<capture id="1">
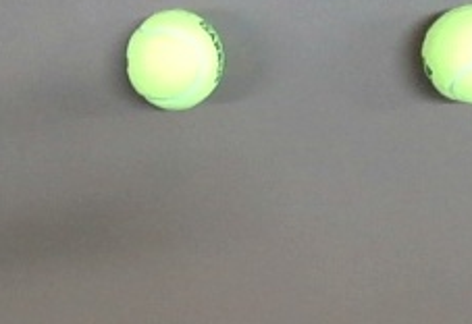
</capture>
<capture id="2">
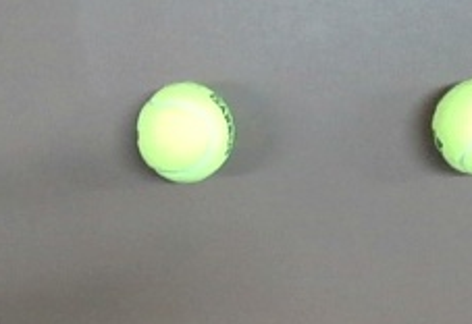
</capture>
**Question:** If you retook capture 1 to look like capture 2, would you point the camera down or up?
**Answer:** Up.

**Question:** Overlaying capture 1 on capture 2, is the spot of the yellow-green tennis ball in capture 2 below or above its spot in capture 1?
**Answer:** Below.

